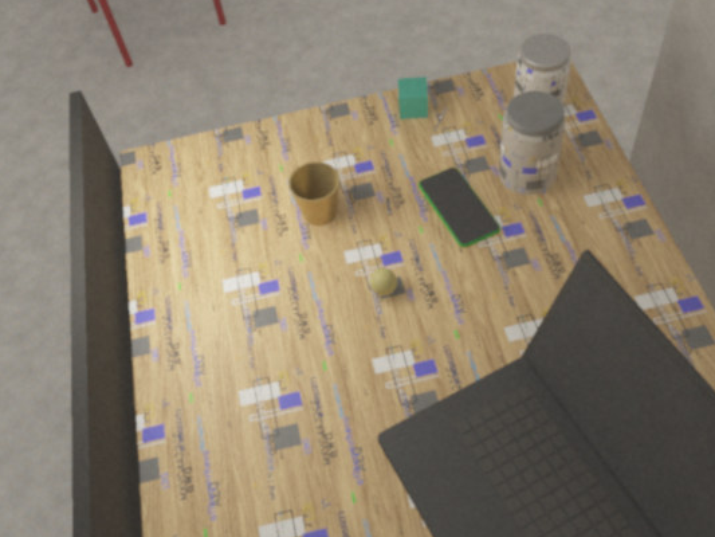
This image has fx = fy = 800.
Need depth of the phone at pixel <459, 207> from the camera.
A. 1.24 m
B. 2.49 m
A

Need depth of the surface at <522, 83> from the camera.
A. 1.29 m
B. 2.15 m
C. 3.60 m
A

Need depth of the cube at pixel <412, 98> from the camera.
A. 1.33 m
B. 2.04 m
C. 0.87 m
D. 0.57 m
A

Need depth of the laptop at pixel <588, 453> from the camera.
A. 0.11 m
B. 0.47 m
C. 1.01 m
D. 0.22 m
C

Need depth of the ball at pixel <382, 281> from the camera.
A. 1.14 m
B. 2.37 m
C. 1.65 m
D. 3.42 m
A

Need depth of the surface at <708, 369> from the camera.
A. 1.07 m
B. 2.15 m
C. 8.78 m
D. 4.35 m
A

